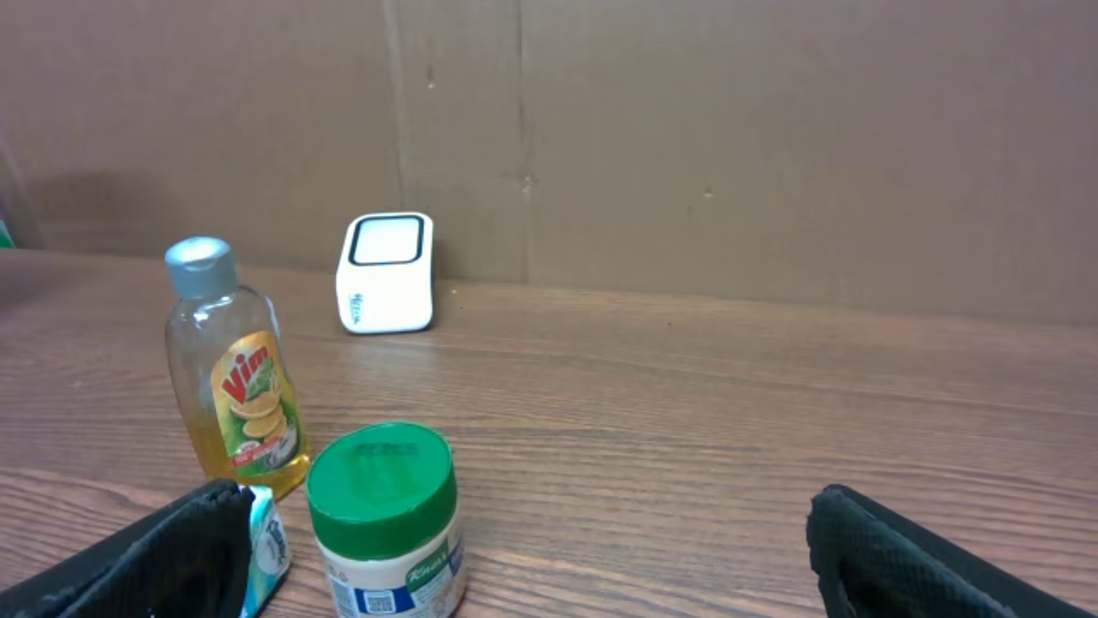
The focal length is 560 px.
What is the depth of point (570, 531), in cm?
32.4
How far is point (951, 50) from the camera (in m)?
0.469
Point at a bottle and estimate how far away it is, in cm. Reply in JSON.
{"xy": [230, 380], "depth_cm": 30.6}
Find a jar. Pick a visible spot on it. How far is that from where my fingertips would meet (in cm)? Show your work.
Where the fingertips would meet: pixel (543, 511), depth ≈ 9.5 cm
Jar: pixel (383, 481), depth ≈ 24.7 cm
Forward = object depth − fingertip depth = 24.7 − 9.5 = 15.2 cm
Right of the fingertips ≈ -7.1 cm
Down from the fingertips ≈ 4.3 cm
Distance = √(forward² + right² + down²) = √(15.2² + (-7.1)² + 4.3²) = 17.3 cm
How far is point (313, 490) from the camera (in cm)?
24.2
